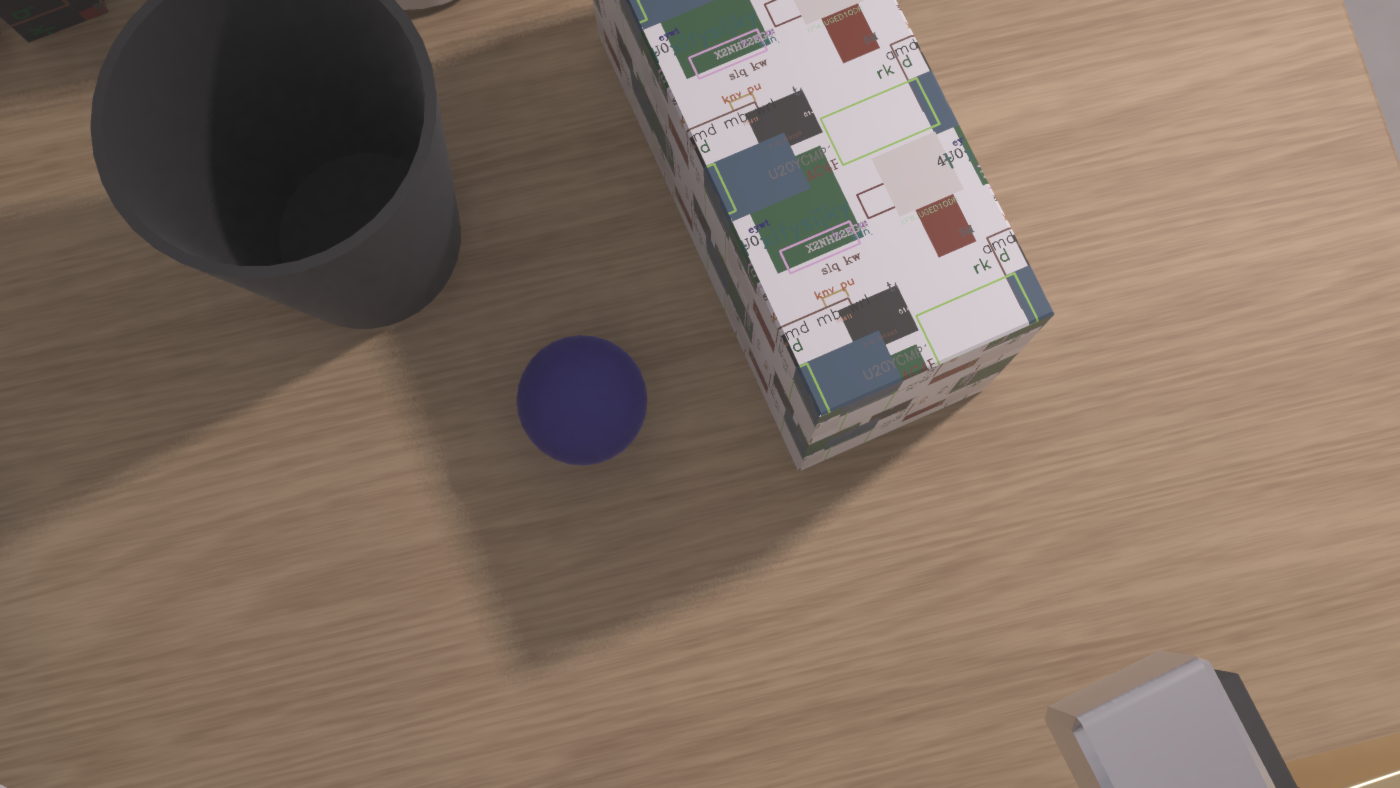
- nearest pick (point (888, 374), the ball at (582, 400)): point (888, 374)
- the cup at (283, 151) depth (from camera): 17.6 in
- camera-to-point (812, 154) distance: 14.3 in
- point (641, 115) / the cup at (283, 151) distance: 4.5 in
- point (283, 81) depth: 16.5 in
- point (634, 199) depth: 18.4 in
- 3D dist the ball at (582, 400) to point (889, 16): 5.4 in
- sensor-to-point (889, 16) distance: 14.6 in
